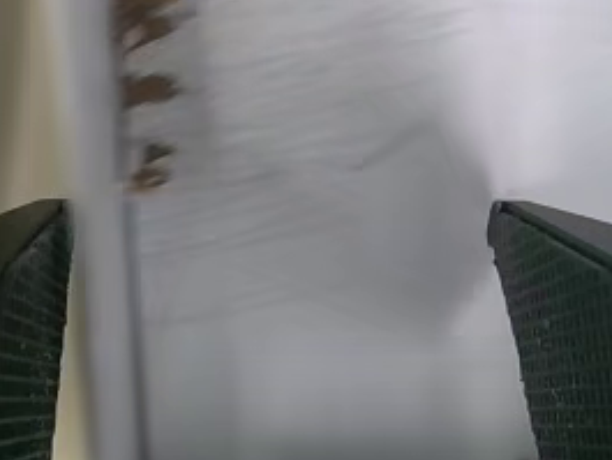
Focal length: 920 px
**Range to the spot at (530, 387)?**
~3.7 in

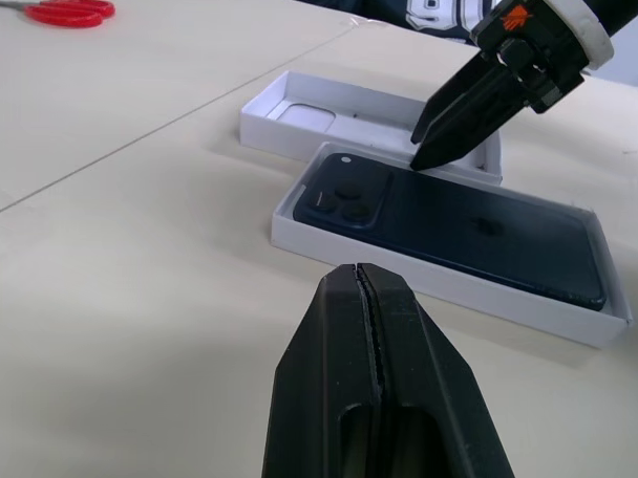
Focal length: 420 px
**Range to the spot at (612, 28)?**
~8.1 in

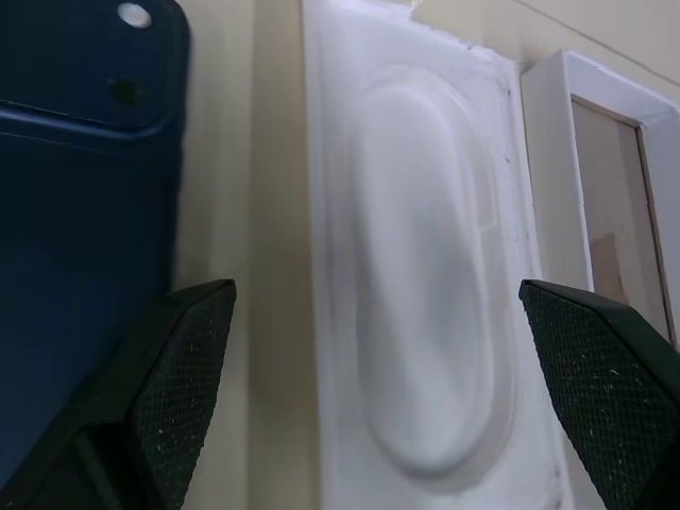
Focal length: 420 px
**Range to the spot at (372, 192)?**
~5.1 in

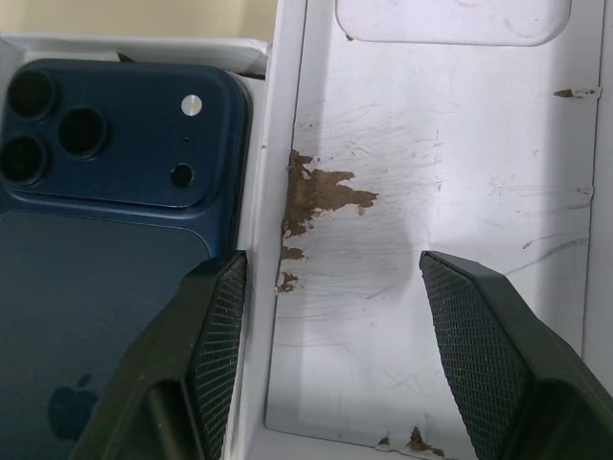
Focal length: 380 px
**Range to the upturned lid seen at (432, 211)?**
~4.4 in

